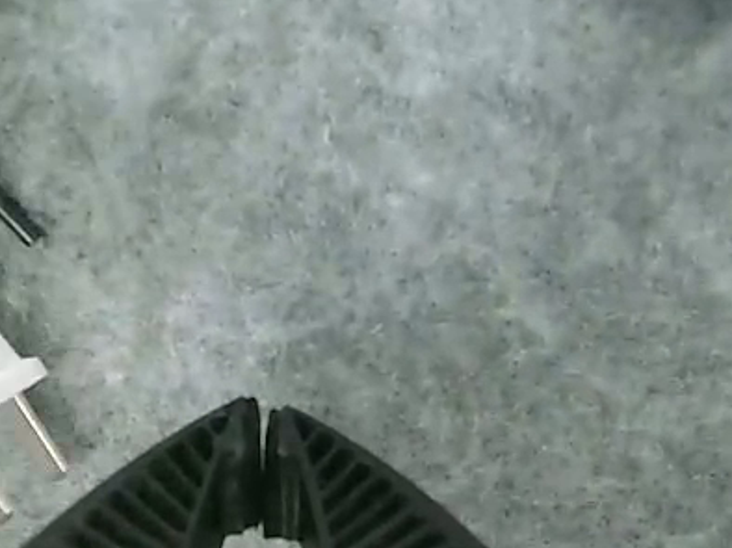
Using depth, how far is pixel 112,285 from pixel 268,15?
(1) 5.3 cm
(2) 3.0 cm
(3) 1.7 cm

1

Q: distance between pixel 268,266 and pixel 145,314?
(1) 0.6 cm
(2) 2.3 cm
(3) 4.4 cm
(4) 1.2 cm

2

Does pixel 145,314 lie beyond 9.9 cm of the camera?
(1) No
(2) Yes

2

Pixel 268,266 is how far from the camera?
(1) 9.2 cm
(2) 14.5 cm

2

